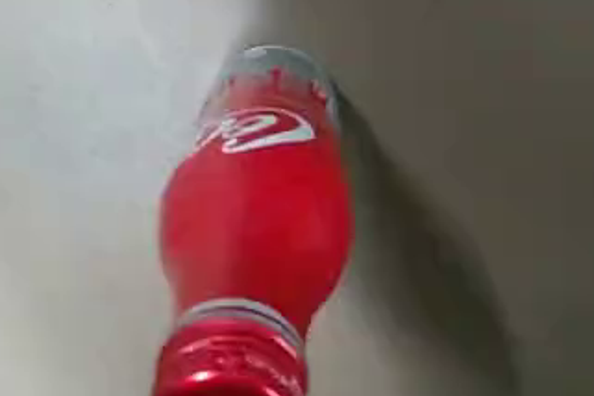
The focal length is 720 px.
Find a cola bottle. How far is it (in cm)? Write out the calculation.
Location: (256, 211)
Endpoints: (162, 259), (341, 270)
Size in pixels = √((341 − 162)² + (270 − 259)²) = 179 px
Physical size ≈ 4.2 cm
Distance = focal length × physical size ÷ size in pixels = 720 × 4.2 ÷ 179 = 16.9 cm
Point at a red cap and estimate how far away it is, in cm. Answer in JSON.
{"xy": [232, 378], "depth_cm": 11.7}
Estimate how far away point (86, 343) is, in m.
0.348
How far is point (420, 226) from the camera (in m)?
0.310
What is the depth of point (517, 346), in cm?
33.3
